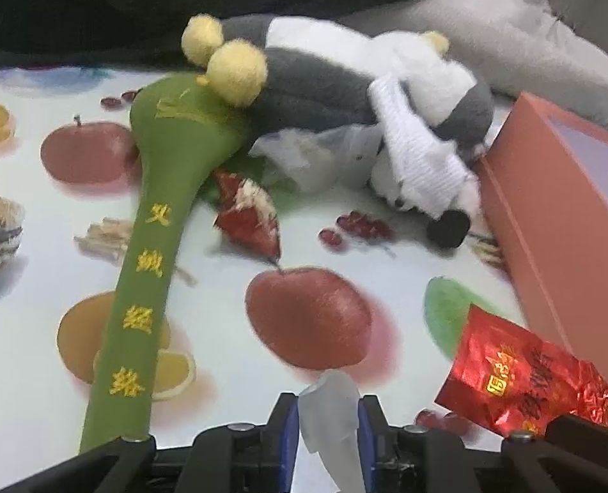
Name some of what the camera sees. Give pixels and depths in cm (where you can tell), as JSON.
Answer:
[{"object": "clear plastic bag", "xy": [311, 154]}, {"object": "fruit-printed cloth", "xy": [11, 161], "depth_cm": 32.8}, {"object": "grey-and-white plush toy", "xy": [330, 79], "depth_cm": 35.7}, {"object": "pink box", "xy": [585, 252], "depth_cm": 31.3}, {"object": "grey duvet", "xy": [522, 22]}, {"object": "small torn red packet", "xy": [251, 214], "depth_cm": 32.1}]

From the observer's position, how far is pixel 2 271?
25.8cm

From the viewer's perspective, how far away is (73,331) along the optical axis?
0.247m

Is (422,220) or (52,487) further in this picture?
(422,220)

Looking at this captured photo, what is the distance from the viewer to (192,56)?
0.408 meters

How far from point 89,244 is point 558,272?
13.65 inches

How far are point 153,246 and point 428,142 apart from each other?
0.736 feet

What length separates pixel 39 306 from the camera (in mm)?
251

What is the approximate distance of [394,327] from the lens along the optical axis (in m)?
0.320

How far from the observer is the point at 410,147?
0.360 meters

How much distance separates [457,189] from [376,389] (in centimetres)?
18.7

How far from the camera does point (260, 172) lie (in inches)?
15.12

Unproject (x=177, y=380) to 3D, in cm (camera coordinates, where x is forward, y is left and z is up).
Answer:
(24.6, 6.9, -7.1)

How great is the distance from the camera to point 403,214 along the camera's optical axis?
16.54 inches

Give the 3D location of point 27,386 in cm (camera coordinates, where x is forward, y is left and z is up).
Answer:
(21.4, 14.7, -7.0)

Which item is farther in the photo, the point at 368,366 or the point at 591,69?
the point at 591,69

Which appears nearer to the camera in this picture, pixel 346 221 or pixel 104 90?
pixel 346 221

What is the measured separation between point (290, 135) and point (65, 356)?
222 millimetres
